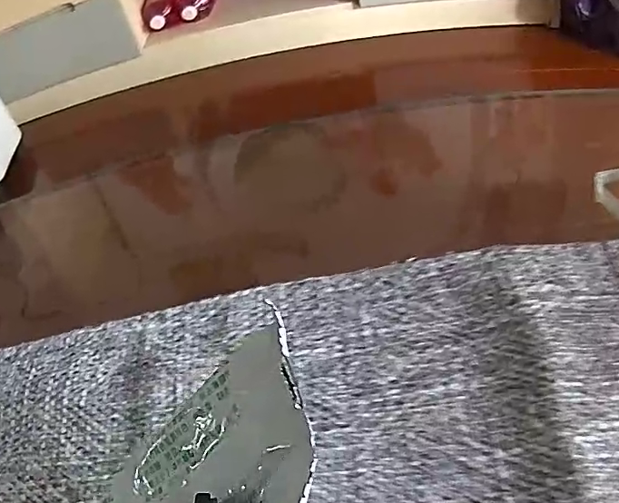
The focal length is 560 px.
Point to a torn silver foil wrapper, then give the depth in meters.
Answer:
[211,450], 0.111 meters

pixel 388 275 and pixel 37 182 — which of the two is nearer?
pixel 388 275

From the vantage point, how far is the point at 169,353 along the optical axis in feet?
0.626

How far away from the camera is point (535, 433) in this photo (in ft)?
0.484

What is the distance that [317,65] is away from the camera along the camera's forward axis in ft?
3.935

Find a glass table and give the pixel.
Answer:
[323,179]

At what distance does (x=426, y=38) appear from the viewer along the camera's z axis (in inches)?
47.98

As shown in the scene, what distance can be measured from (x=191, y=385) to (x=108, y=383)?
0.110 ft

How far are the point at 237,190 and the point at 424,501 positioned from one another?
170 mm

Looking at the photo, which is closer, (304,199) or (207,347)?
(207,347)

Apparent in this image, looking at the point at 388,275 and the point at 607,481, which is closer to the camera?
the point at 607,481

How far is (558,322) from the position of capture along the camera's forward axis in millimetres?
170

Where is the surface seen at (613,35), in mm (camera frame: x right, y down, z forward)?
(678, -512, 1053)

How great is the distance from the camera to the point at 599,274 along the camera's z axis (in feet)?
0.606

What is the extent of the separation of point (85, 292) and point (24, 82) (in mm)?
1239

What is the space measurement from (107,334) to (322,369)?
8.7 centimetres

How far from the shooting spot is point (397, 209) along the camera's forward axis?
0.236m

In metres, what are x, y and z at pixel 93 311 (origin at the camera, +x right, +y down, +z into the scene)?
(-0.091, 0.024, 0.224)

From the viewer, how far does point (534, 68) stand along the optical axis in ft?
3.577
